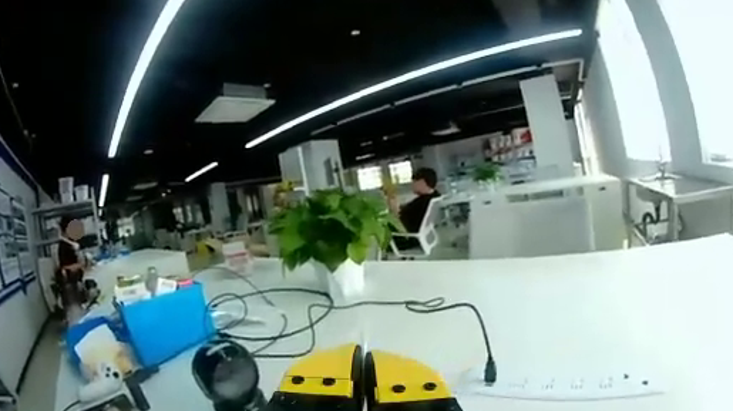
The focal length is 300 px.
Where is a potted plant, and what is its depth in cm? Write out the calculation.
Position in the image: (329, 229)
Edge pixels: (291, 205), (366, 256)
Apparent size = √((366 - 291)² + (256 - 205)²) = 91 px
Physical size ≈ 24.3 cm
Depth = focal length · physical size / apparent size = 300 · 24.3 / 91 = 80.1 cm
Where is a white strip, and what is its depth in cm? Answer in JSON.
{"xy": [567, 33], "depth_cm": 277.4}
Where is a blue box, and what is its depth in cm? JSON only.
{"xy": [171, 322], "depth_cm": 52.5}
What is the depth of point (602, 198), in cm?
211.8
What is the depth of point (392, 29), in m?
2.865
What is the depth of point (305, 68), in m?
3.440
